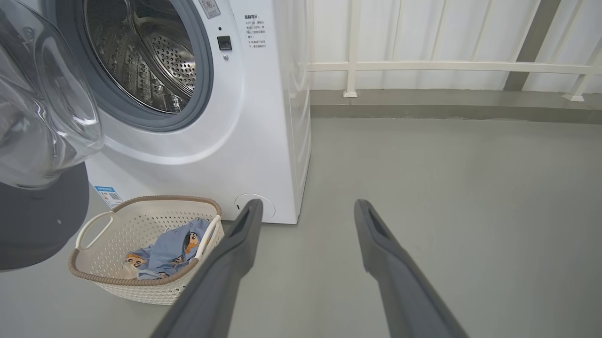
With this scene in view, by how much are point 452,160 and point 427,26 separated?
0.645 m

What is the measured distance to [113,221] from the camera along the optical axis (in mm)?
538

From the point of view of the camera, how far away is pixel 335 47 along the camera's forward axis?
43.95 inches

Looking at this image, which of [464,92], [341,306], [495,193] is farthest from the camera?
[464,92]

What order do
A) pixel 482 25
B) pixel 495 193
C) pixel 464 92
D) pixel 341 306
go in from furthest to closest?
pixel 464 92
pixel 482 25
pixel 495 193
pixel 341 306

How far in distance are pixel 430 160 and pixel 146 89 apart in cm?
90.9

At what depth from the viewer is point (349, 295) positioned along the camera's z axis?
48.1cm

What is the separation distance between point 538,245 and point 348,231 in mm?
449

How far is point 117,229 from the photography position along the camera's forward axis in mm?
547

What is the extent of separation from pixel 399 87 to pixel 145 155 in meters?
1.238

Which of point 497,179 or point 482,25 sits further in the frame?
point 482,25

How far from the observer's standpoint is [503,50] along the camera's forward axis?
3.433ft

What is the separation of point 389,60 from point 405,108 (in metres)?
0.251

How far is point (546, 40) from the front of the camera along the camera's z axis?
3.266ft

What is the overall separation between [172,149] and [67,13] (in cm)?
30.6

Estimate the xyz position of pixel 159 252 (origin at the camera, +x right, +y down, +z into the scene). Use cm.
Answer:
(-28.7, 17.4, 47.4)

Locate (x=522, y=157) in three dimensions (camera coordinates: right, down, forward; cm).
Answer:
(80.3, -3.5, 81.4)

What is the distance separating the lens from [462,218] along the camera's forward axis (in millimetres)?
620

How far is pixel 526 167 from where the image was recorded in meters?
0.765

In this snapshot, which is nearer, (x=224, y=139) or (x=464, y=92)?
(x=224, y=139)

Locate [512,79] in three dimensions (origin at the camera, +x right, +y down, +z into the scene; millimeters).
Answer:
(1092, -453, 1154)

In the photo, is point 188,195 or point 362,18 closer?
point 188,195

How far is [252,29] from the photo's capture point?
352 millimetres
